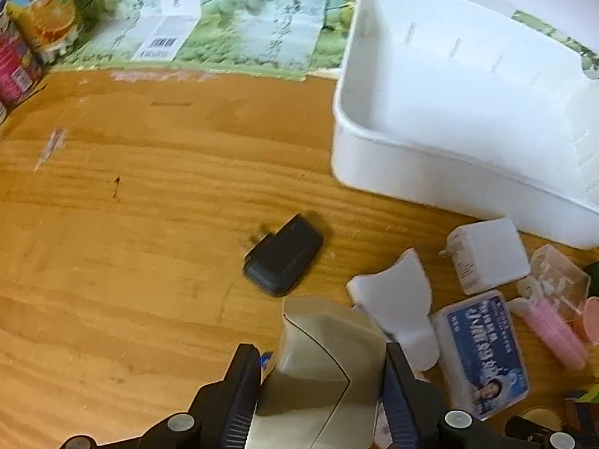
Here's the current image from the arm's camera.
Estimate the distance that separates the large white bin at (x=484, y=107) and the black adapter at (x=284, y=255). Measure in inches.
11.7
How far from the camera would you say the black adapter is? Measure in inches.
9.9
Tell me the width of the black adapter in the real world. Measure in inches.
1.5
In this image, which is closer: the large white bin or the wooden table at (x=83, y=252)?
wooden table
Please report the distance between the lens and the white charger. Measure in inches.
10.2
